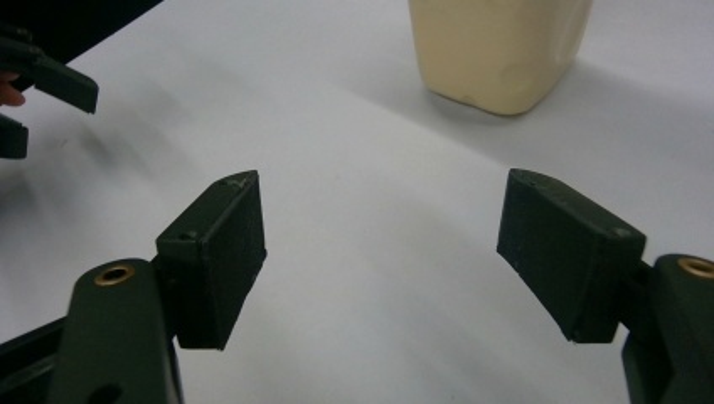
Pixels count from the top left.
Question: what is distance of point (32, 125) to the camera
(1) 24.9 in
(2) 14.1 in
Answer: (2)

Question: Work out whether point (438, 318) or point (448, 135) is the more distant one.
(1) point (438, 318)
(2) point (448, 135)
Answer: (2)

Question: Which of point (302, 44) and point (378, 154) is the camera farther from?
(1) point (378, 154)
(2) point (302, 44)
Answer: (2)

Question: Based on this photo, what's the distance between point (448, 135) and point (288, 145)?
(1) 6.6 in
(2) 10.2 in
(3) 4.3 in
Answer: (3)

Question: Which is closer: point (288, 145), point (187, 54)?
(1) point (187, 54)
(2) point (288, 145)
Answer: (2)

